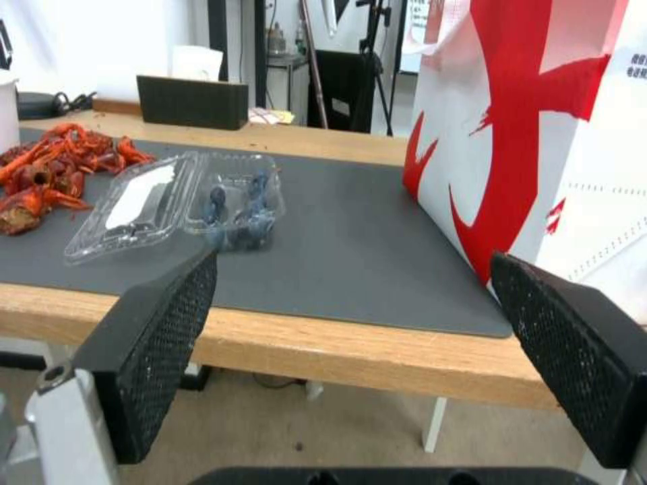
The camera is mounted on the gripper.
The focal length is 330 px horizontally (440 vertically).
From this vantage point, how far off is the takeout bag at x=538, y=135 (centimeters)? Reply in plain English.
The takeout bag at x=538, y=135 lies at roughly 24.9 cm from the camera.
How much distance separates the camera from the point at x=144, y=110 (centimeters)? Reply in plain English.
The depth of the point at x=144, y=110 is 75.1 cm.
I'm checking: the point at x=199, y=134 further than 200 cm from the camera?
No
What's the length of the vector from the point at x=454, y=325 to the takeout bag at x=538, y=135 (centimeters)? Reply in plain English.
From the point at x=454, y=325 to the takeout bag at x=538, y=135 it is 12.9 cm.
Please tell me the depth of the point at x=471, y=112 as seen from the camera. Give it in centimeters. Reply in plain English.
From where the picture was taken, the point at x=471, y=112 is about 32.4 cm away.
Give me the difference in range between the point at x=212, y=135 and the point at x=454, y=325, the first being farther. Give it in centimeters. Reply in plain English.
Seen from the camera, the point at x=212, y=135 lies further off than the point at x=454, y=325 by about 43.6 cm.
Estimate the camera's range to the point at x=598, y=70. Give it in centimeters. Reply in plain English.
The point at x=598, y=70 lies at roughly 21.0 cm from the camera.
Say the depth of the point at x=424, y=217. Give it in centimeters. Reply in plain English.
Along the camera's viewing axis, the point at x=424, y=217 is 45.3 cm out.
